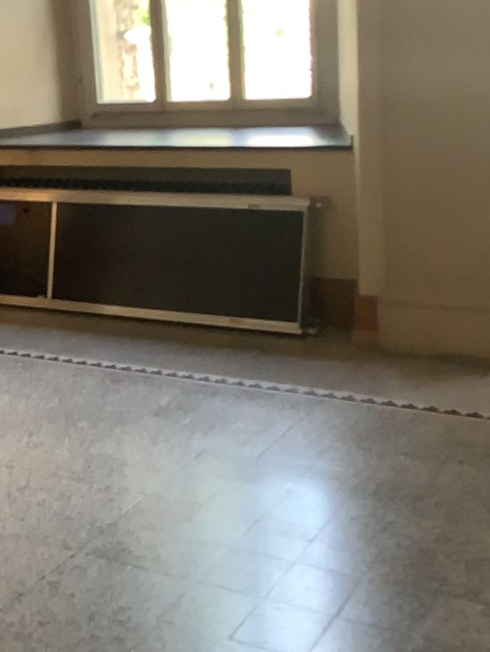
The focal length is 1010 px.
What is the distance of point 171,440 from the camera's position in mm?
3720

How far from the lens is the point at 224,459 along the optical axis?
3.54m

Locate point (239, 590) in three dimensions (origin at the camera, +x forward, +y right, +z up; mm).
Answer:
(2723, -18, -689)

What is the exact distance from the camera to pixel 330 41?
185 inches

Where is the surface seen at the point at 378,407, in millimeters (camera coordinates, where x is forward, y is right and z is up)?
(3990, 514, -312)

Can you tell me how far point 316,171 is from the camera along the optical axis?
4.93 metres

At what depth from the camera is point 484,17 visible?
409 centimetres

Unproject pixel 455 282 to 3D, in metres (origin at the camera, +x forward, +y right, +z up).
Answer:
(4.43, 0.91, 0.19)

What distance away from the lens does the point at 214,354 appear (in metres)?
4.67

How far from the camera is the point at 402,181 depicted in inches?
174

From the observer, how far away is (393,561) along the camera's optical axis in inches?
112

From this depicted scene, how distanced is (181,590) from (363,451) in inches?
42.1

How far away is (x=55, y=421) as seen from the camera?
3936 mm
